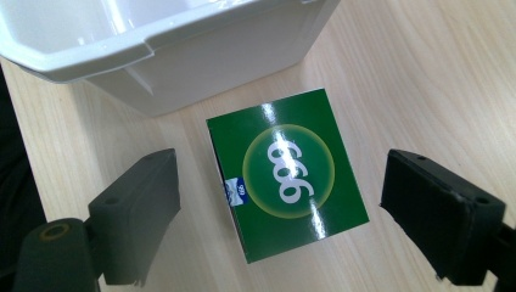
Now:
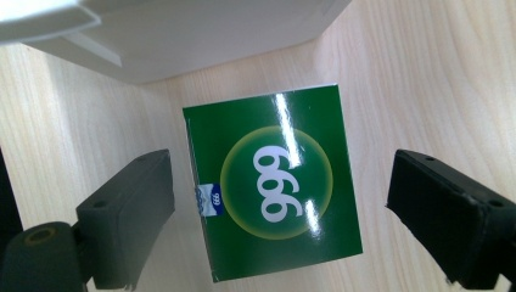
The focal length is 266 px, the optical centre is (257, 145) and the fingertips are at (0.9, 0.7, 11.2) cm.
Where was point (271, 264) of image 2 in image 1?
[292, 241]
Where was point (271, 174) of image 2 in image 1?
[283, 164]
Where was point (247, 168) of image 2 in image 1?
[263, 161]
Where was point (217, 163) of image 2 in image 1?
[238, 160]
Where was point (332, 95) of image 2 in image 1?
[322, 97]
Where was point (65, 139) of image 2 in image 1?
[94, 172]
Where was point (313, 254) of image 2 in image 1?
[327, 228]
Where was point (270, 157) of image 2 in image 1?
[281, 150]
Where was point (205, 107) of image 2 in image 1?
[223, 117]
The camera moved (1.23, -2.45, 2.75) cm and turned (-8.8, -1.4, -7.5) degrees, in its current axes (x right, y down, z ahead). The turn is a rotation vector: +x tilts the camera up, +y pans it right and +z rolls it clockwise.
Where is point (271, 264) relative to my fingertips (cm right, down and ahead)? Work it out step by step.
Match in image 1: (292, 241)
Lens distortion: small
Without the rotation = (292, 241) rotated by (8.8, 1.4, 7.5) degrees = (287, 201)
Disparity in y = 201 − 264 = -63 px
Pixels from centre = 201 − 145 = 56 px
Depth = (focal length × move down − pixels from centre × move ahead) / disparity = (266 × (-2.45) − 56 × 2.75) / (-63) = (-651.7 − 154) / (-63) = -805.7 / (-63) = 12.8 cm
Right of the camera = (x − centre x) × depth / focal length = (271 − 257) × 12.8 / 266 = 0.7 cm
Down from the camera = (y − centre y) × depth / focal length = (264 − 145) × 12.8 / 266 = 5.7 cm
Offset = (right, down, depth) − fingertips = (0.7, 5.7, 12.8) − (0.9, 0.7, 11.2) = (-0.2, 5.0, 1.6) cm
Would closing now pinch that exact spot? no
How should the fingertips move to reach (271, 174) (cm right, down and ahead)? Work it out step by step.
Match in image 1: (283, 164)
Lens distortion: small
Without the rotation = (283, 164) rotated by (8.8, 1.4, 7.5) degrees = (290, 127)
Disparity in y = 127 − 174 = -47 px
Pixels from centre = 127 − 145 = -18 px
Depth = (focal length × move down − pixels from centre × move ahead) / disparity = (266 × (-2.45) − (-18) × 2.75) / (-47) = (-651.7 − (-49.5)) / (-47) = -602.2 / (-47) = 12.8 cm
Right of the camera = (x − centre x) × depth / focal length = (271 − 257) × 12.8 / 266 = 0.7 cm
Down from the camera = (y − centre y) × depth / focal length = (174 − 145) × 12.8 / 266 = 1.4 cm
Offset = (right, down, depth) − fingertips = (0.7, 1.4, 12.8) − (0.9, 0.7, 11.2) = (-0.2, 0.7, 1.6) cm
Would closing now pinch that exact spot? maybe
